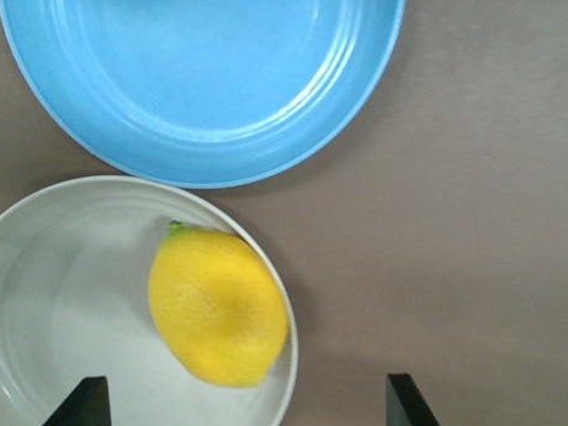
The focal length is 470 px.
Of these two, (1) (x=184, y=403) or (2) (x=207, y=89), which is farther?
(1) (x=184, y=403)

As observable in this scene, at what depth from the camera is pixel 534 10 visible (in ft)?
0.769

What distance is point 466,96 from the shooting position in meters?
0.245

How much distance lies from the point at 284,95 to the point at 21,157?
15.3cm

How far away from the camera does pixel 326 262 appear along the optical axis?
0.881 ft

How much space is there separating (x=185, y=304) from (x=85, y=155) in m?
0.108

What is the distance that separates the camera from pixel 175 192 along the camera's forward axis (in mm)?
239

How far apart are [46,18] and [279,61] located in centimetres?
11.7

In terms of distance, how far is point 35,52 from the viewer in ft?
0.746

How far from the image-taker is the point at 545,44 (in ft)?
0.779

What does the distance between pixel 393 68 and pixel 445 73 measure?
0.089 feet

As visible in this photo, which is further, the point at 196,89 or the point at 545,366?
the point at 545,366

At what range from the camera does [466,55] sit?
0.790 feet

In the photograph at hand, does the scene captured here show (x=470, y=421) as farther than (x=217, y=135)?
Yes

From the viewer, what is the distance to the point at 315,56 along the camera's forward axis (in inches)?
9.26

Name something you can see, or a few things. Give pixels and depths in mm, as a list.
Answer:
- lemon (217,306): 219 mm
- cream plate (46,306): 269 mm

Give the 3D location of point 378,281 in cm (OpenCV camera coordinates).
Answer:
(5.4, 3.9, 27.0)

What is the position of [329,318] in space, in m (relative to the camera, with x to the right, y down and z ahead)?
(0.026, 0.061, 0.276)
